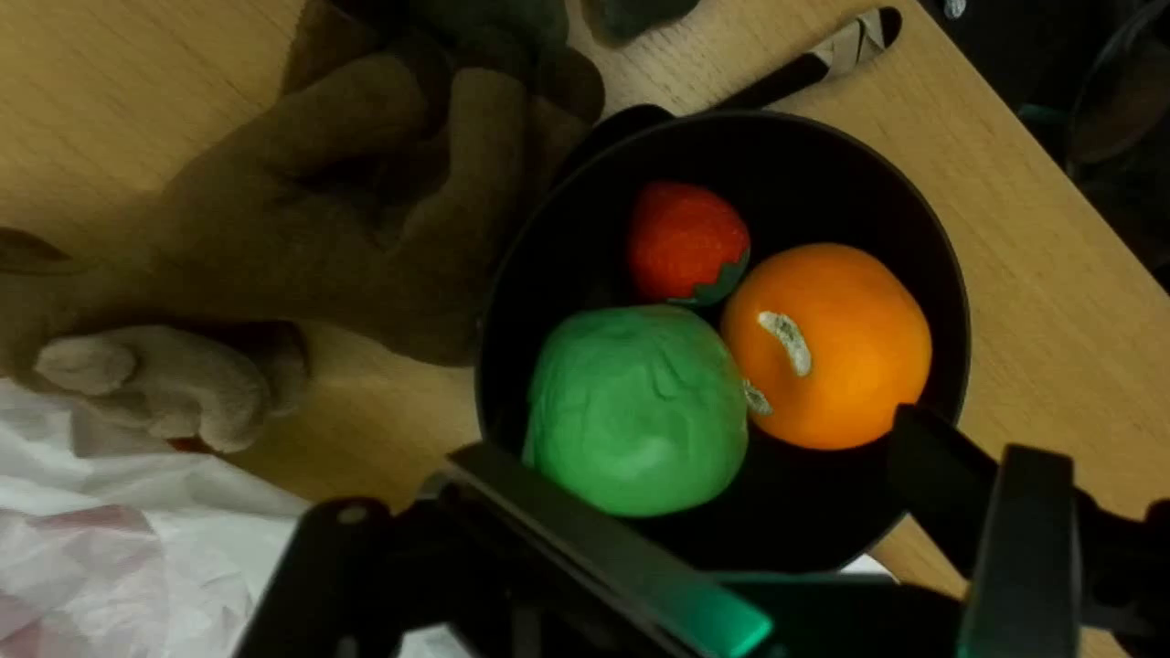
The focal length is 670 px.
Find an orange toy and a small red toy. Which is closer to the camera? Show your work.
Orange toy: pixel (826, 332), depth ≈ 21.0 cm
Small red toy: pixel (688, 249), depth ≈ 23.2 cm
Compare the depths: 21.0 < 23.2
Closer to the camera: orange toy
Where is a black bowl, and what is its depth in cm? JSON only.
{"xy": [806, 508], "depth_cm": 26.8}
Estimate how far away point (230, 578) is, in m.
0.250
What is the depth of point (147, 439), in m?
0.235
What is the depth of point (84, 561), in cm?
25.2
